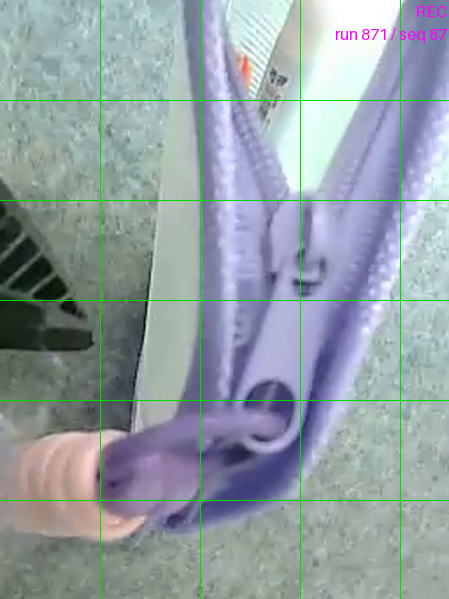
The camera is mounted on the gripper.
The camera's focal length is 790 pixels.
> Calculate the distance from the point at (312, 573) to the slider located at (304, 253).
Looks like 25.1 cm.
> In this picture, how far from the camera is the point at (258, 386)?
Estimated at 11.2 cm.
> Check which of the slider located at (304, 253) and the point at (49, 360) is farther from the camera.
The point at (49, 360), it's more distant.
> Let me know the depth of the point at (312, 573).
The depth is 33.1 cm.
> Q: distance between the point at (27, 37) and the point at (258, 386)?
approx 21.7 cm
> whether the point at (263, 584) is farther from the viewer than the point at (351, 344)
Yes.
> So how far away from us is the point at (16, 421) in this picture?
The point at (16, 421) sits about 26.7 cm away.
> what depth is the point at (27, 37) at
Approximately 28.9 cm.
